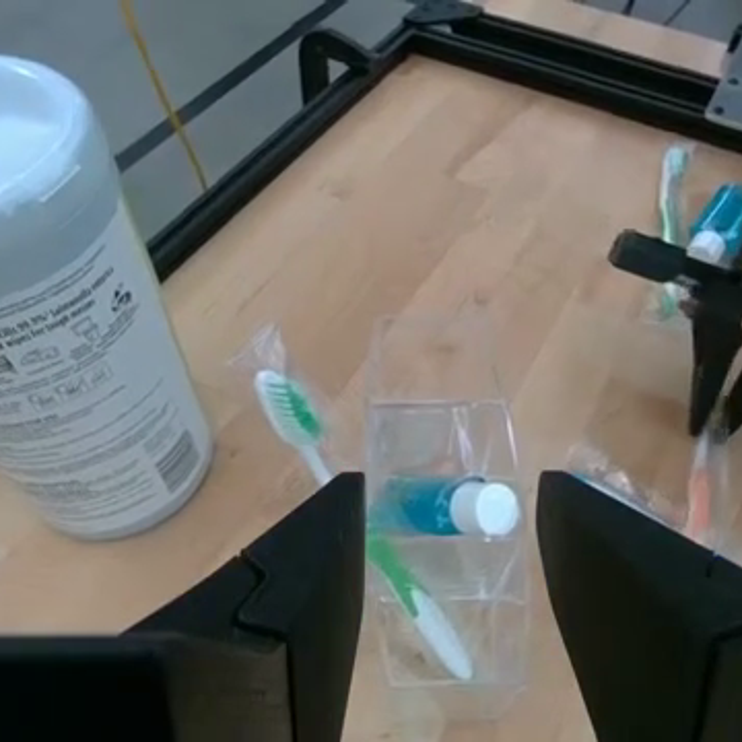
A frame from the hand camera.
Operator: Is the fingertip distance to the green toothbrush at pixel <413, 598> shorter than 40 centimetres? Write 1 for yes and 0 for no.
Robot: 1
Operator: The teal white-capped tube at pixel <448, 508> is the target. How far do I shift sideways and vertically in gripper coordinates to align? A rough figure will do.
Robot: 0.02 metres right / 0.11 metres down
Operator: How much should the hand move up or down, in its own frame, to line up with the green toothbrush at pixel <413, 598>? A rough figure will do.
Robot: 0.16 metres down
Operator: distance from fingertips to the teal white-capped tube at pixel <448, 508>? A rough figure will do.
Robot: 0.20 metres
